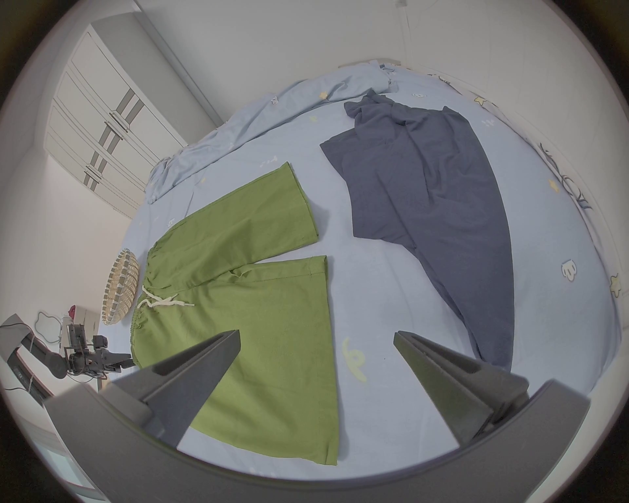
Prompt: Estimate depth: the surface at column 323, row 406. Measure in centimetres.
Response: 14.7

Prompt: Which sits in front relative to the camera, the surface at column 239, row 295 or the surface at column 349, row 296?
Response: surface at column 349, row 296

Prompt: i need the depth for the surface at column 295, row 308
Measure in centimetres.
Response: 20.8

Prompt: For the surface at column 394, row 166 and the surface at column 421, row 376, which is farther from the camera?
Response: surface at column 394, row 166

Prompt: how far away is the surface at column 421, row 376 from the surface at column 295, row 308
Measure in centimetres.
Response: 16.5

